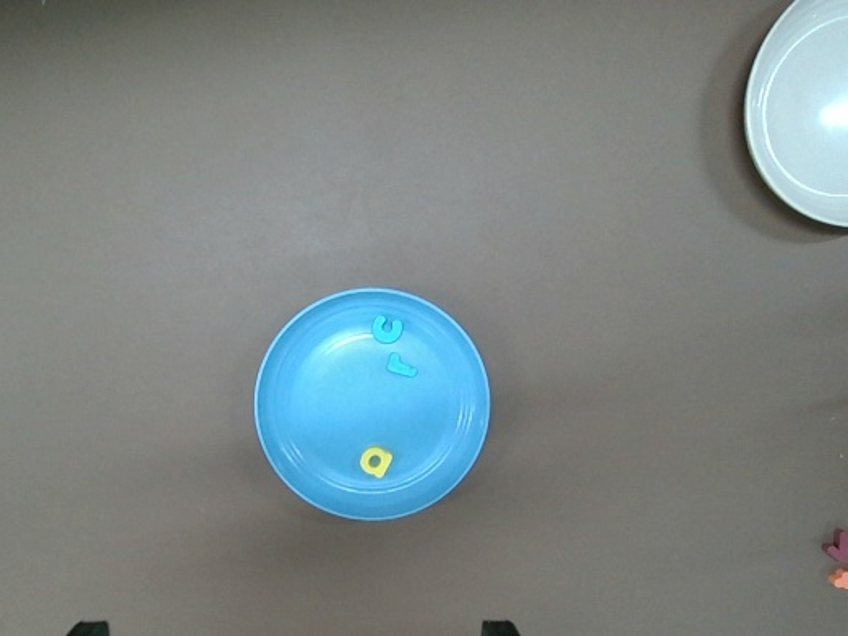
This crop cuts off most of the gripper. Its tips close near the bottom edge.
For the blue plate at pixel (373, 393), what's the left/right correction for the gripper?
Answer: Right 1.6 in
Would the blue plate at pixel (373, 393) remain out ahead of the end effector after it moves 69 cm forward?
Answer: Nope
